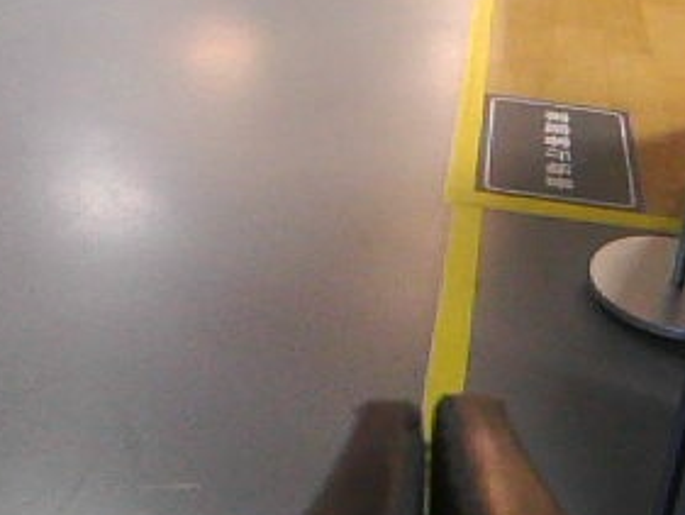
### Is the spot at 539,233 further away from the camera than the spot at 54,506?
yes

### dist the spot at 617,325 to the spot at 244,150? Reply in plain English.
0.78 m or so.

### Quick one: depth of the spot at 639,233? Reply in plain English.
Roughly 2.01 m from the viewpoint.

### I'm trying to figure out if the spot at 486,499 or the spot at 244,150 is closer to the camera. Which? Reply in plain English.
The spot at 486,499 is the nearer one.

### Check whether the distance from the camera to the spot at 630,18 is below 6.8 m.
yes

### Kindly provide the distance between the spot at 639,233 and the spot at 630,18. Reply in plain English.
Roughly 1.11 m in a straight line.

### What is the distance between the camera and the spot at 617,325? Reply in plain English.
Maybe 1.77 m.

